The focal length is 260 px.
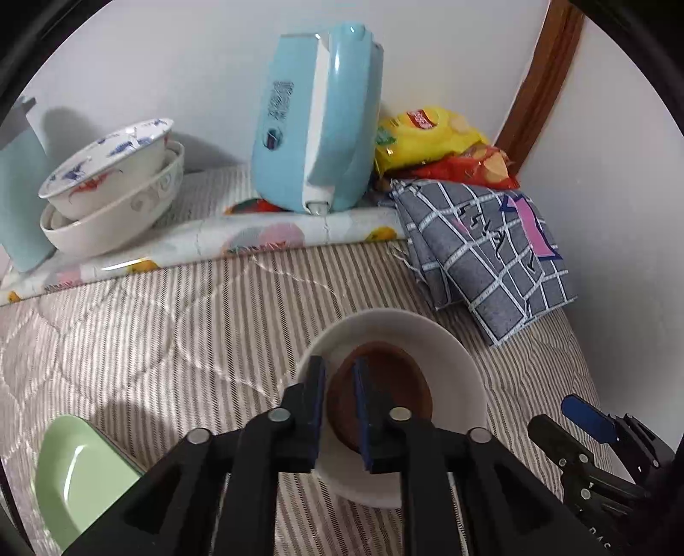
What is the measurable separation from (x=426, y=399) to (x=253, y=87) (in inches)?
15.67

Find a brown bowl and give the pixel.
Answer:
(391, 385)

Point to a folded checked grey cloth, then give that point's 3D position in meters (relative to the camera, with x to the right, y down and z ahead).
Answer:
(487, 248), at (0.167, -0.055, 0.255)

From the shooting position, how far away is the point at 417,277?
0.261 meters

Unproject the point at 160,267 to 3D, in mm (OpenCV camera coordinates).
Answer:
(-169, -28, 209)

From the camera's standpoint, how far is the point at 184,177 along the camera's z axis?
301mm

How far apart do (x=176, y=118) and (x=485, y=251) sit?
1.396 feet

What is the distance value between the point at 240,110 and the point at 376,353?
1.150ft

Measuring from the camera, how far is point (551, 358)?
0.247 m

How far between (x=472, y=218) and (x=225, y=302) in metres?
0.267

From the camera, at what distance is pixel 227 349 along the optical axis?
7.57 inches

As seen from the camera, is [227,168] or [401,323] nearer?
[401,323]

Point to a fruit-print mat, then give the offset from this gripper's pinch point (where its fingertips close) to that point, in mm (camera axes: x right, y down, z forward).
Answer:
(240, 239), offset (-89, -88, 94)

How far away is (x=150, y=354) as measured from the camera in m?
0.174

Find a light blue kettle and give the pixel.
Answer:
(316,119)

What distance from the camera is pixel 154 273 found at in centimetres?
21.3

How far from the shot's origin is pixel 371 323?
6.62 inches

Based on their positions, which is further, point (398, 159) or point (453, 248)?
point (398, 159)

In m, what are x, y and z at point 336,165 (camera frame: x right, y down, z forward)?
(-0.001, -0.104, 0.190)

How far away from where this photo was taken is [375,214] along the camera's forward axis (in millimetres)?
267

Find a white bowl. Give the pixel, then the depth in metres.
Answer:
(457,364), 0.162 metres

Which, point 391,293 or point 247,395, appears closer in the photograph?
point 247,395
